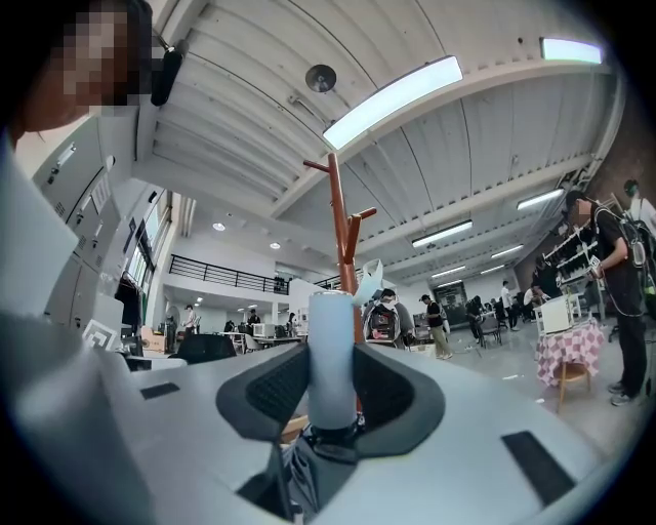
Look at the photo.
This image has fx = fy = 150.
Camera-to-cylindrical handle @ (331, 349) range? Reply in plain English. From the lens, the cylindrical handle @ (331, 349) is about 94 millimetres away.
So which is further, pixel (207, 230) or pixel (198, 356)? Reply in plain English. Comparing pixel (207, 230) with pixel (198, 356), the object at greater depth is pixel (207, 230).
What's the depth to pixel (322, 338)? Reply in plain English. Seen from the camera, pixel (322, 338) lies at a depth of 95 millimetres.
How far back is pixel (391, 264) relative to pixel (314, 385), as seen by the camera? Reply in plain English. Relative to the camera, pixel (391, 264) is deeper than pixel (314, 385) by 4475 millimetres.
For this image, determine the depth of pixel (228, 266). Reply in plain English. The estimated depth of pixel (228, 266) from the camera is 6288 millimetres.
